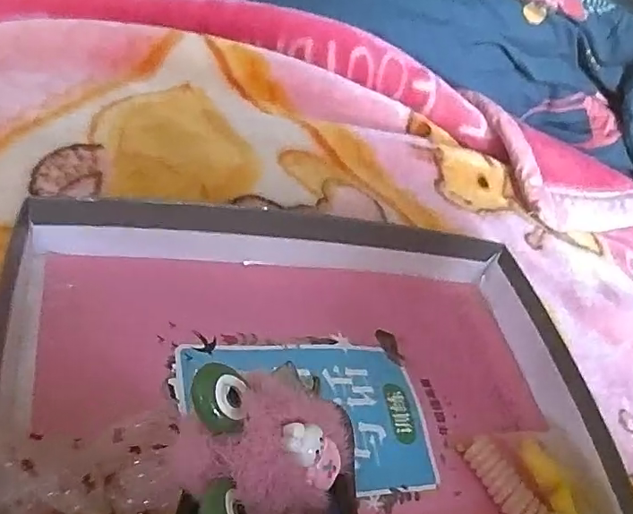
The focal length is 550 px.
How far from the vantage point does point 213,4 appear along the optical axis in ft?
1.673

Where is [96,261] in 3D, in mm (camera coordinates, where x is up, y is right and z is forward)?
(1, -119, 284)

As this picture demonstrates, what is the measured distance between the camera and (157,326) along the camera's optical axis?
0.266m

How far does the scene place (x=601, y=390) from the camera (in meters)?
0.346

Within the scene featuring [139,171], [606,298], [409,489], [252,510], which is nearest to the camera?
[252,510]

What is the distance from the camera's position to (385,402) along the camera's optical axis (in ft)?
0.897

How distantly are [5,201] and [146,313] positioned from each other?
0.403 feet

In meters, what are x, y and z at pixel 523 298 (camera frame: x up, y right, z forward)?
(-0.023, 0.137, 0.348)

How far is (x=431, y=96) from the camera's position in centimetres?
51.1

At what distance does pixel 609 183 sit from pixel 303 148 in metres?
0.353

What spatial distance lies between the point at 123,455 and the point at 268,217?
16.7cm

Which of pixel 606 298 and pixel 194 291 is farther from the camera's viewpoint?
pixel 606 298

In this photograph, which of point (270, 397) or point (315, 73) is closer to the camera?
point (270, 397)

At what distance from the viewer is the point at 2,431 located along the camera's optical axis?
0.161 metres

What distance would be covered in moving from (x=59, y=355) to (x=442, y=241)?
0.792 feet

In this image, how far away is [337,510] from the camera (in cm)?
9.4

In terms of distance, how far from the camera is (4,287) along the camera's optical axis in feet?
0.711

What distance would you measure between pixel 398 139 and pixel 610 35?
0.354 meters

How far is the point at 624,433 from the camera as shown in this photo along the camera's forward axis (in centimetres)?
32.4

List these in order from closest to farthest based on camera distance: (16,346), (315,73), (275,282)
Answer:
(16,346), (275,282), (315,73)

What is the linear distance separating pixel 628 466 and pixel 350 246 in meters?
0.234

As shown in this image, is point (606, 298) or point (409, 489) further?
point (606, 298)

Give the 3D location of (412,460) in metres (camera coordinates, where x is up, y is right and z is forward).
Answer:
(-0.098, 0.048, 0.254)
